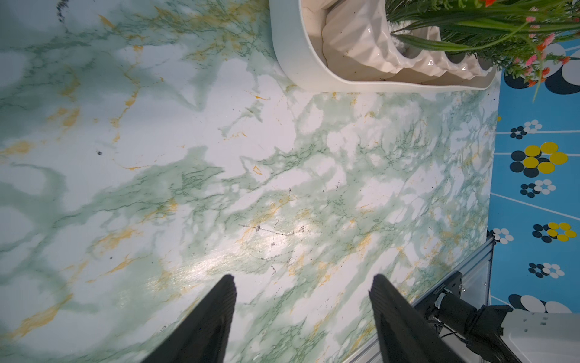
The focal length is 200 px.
If the gripper moves 90 millimeters in the direction it points, is it still short of the potted gypsophila located at column 506, row 32, or not? True or false?
true

In this wrist-cam shot, should you move up or down to point straight at the potted gypsophila located at column 506, row 32? Tell me briefly.
In the picture, up.

Determine the left-right offset of the potted gypsophila located at column 506, row 32 from the fingertips. Answer in a sentence.
It comes to 188 millimeters to the right.

